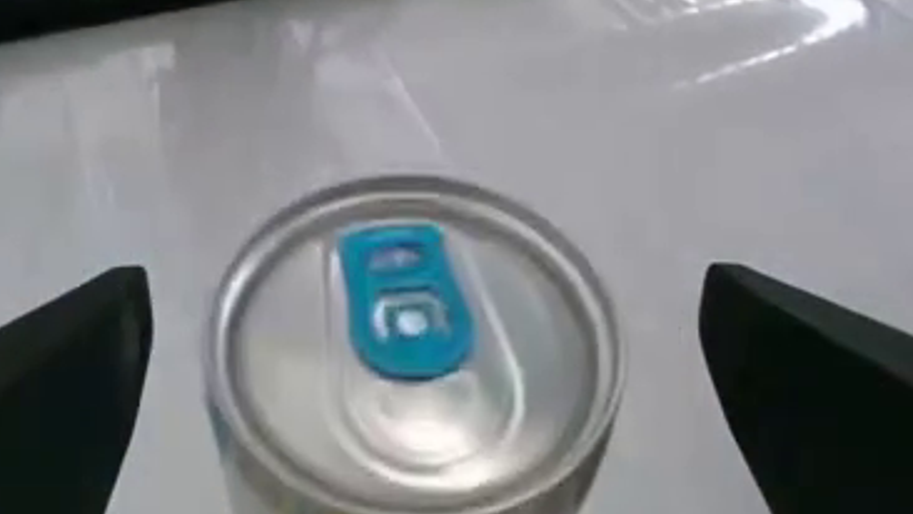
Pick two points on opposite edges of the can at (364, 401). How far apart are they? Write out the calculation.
Actual size: about 4.9 cm
Opposite edges: (208, 401), (617, 401)
Size in pixels = 617 - 208 = 409 px
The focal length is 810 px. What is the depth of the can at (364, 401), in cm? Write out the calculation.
Depth = focal length * actual size / size in pixels = 810 * 4.9 / 409 = 9.7 cm
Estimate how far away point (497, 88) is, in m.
0.351
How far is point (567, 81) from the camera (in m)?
0.354
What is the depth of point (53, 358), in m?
0.077
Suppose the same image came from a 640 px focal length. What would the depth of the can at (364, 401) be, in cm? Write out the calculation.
Depth = focal length * actual size / size in pixels = 640 * 4.9 / 409 = 7.7 cm
